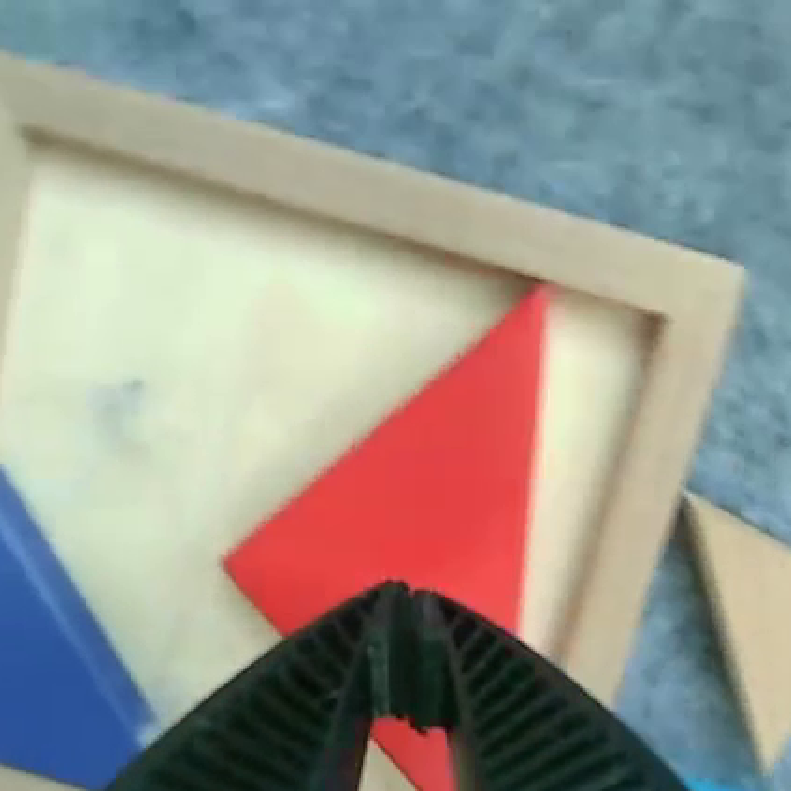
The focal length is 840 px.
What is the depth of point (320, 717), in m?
0.094
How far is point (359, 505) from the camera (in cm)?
13.2
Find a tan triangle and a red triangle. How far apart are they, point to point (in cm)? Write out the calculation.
Tan triangle: at (773, 616), depth ≈ 13.2 cm
Red triangle: at (425, 494), depth ≈ 13.1 cm
Difference across the image ≈ 5.8 cm
Depth difference = 13.2 - 13.1 = 0.1 cm
Straight-line distance = √(difference across the image² + depth difference²) = √(5.8² + 0.1²) = 5.8 cm
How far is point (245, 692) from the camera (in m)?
0.095
